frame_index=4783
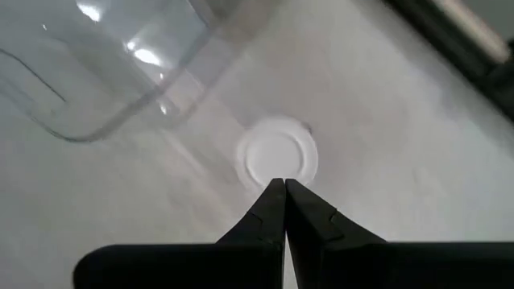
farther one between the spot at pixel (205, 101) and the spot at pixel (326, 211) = spot at pixel (205, 101)
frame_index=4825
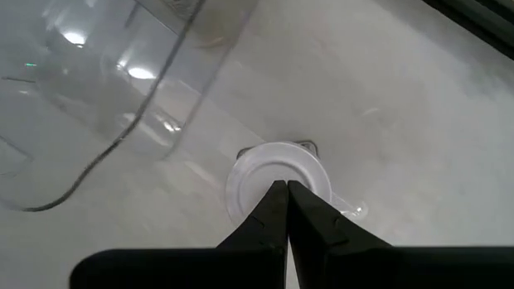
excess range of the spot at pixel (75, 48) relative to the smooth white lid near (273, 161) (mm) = 116
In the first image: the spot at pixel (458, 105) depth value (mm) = 231
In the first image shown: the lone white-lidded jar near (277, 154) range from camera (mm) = 142
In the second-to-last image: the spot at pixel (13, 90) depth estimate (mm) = 277
